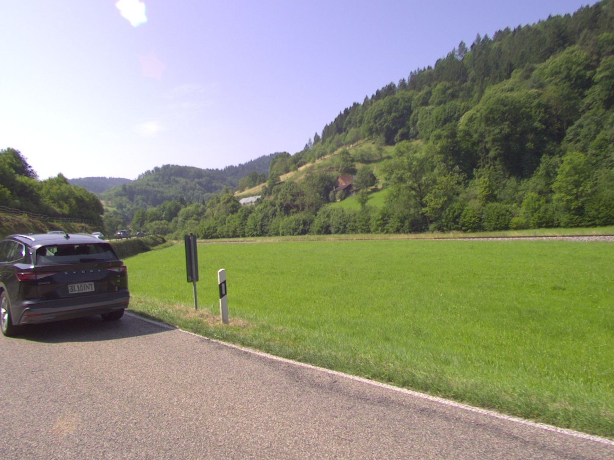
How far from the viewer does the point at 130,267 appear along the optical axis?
5947mm

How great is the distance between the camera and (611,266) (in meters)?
25.0

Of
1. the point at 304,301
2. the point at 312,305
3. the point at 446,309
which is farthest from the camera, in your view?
the point at 304,301

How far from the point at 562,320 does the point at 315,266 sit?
23368 mm

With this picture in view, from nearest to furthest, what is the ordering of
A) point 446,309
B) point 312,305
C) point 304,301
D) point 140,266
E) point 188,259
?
point 140,266
point 188,259
point 446,309
point 312,305
point 304,301

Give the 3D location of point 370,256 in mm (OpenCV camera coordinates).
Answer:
(6189, 2477, 41284)

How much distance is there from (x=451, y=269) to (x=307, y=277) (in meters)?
9.87

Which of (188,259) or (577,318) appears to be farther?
(577,318)

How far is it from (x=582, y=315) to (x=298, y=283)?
52.6ft

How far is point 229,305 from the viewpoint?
63.8 feet

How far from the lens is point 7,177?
72080 millimetres

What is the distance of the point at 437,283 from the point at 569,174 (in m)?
71.7

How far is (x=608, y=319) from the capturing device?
43.9 feet

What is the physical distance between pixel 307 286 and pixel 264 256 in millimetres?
27681

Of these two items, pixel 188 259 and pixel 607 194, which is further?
pixel 607 194

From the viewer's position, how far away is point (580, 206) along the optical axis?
3080 inches

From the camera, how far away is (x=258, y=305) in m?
19.2

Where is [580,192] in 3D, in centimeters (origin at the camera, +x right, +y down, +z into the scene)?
(5053, -670, 7936)

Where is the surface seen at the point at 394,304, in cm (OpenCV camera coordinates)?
(359, 300, 1750)

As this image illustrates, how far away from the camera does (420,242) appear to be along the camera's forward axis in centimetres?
5609

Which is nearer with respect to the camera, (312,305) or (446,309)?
(446,309)

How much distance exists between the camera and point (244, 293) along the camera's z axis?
920 inches

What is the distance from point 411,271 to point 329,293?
9.05m
